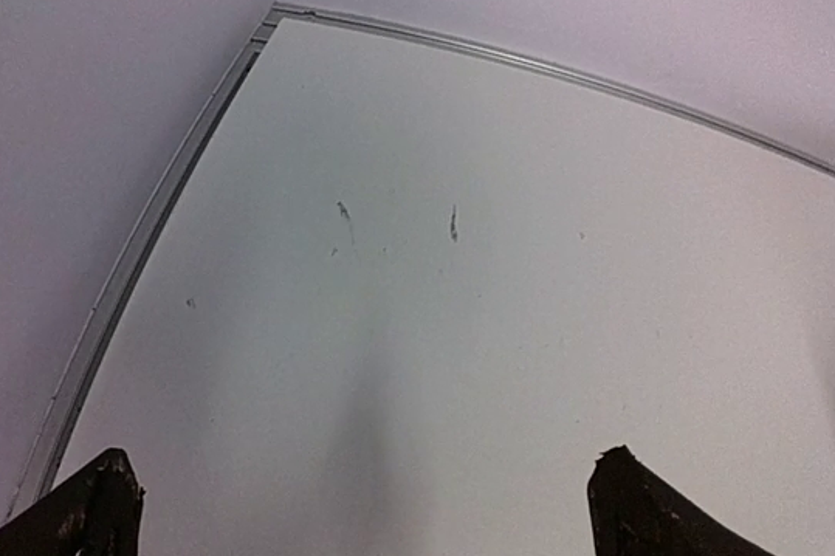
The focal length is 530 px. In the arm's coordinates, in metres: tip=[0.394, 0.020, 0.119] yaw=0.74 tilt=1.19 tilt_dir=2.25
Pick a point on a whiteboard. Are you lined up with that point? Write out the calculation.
Whiteboard: pixel (442, 274)
Where the gripper would land if lowered straight down: (322, 546)
Offset right in the image: about 0.057 m
Offset up in the image: about 0.139 m
Image right, in the arm's axes = (cos(yaw), sin(yaw)) = (cos(0.74), sin(0.74)) = (0.738, 0.674)
Image up, in the arm's axes = (-sin(yaw), cos(yaw)) = (-0.674, 0.738)
Move = offset right * image right + offset up * image up = 0.057 * (0.738, 0.674) + 0.139 * (-0.674, 0.738) = (-0.052, 0.141) m
Goal = tip + move = (0.394, 0.020) + (-0.052, 0.141) = (0.342, 0.161) m
Distance to move = sqrt((-0.052)^2 + 0.141^2) = 0.150 m
Lined up (within 0.02 m)? 0.150 >= 0.02, so no
